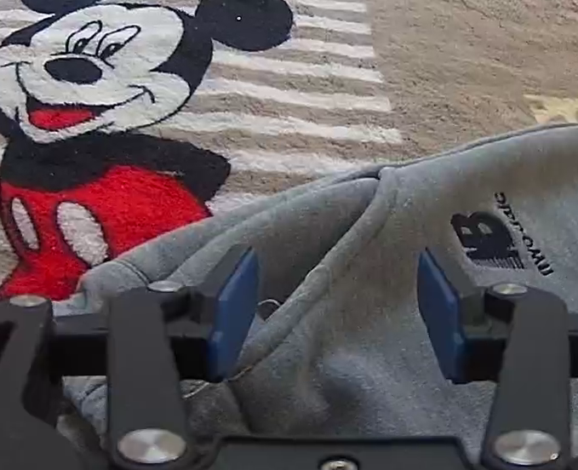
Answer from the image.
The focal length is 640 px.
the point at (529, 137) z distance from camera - 26.3 cm
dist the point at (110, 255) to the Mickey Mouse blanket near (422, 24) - 23.5 cm
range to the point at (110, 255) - 21.5 cm
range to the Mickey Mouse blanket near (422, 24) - 35.2 cm
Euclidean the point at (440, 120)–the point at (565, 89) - 9.7 cm
